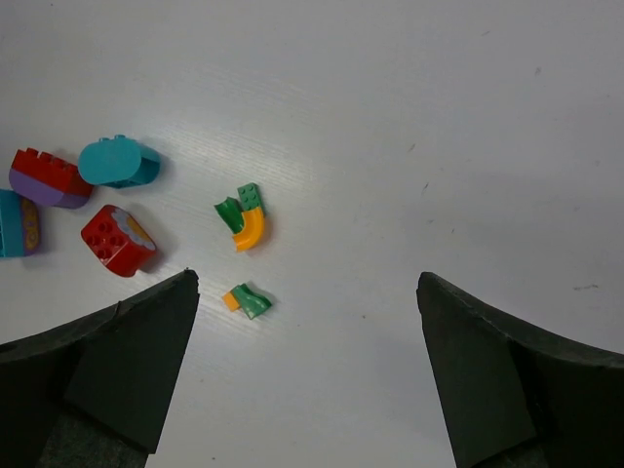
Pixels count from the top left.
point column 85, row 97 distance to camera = 14.9 in
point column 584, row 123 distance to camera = 12.1 in
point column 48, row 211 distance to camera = 15.0 in
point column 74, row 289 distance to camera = 14.7 in
